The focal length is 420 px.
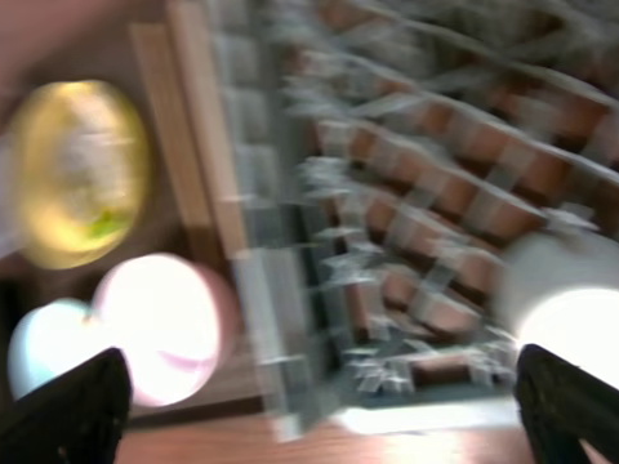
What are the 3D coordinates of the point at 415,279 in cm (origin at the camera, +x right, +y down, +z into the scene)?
(7.6, 3.3, 29.6)

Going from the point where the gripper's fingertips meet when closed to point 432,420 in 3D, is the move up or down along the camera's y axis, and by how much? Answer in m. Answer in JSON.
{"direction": "down", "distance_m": 0.089}

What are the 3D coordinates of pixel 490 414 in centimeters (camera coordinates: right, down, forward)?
(11.2, 11.3, 25.7)

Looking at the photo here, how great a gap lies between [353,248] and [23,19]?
1.593 feet

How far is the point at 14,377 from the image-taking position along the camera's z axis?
0.493m

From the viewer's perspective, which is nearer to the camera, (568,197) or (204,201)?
(568,197)

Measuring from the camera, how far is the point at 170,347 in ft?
1.250

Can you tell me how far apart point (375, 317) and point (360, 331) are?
17mm

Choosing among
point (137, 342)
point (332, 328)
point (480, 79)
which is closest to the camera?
point (480, 79)

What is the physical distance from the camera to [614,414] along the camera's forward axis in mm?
62

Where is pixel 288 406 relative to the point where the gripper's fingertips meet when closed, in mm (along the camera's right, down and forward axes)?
(-13, 63, 139)

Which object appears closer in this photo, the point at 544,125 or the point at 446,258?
the point at 544,125

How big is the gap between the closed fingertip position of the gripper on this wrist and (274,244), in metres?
0.162

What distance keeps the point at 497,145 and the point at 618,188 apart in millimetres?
72

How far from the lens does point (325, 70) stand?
0.312 meters

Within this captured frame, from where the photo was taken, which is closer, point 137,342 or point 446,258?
point 446,258

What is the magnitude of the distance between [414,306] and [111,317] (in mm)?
254

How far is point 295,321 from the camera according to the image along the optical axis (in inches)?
9.91

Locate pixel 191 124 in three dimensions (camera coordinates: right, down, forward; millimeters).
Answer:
(-106, -97, 378)

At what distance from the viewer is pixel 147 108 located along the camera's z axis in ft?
1.311

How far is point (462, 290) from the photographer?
11.14 inches

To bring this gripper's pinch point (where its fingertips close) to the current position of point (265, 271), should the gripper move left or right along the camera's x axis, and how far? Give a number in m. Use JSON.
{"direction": "left", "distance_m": 0.026}

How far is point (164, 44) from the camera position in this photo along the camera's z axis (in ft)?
1.277

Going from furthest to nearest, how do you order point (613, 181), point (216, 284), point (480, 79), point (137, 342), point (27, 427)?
1. point (137, 342)
2. point (216, 284)
3. point (480, 79)
4. point (613, 181)
5. point (27, 427)

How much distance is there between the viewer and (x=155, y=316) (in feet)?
1.243

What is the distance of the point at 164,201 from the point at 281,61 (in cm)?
17.0

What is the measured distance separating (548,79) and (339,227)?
16.5 centimetres
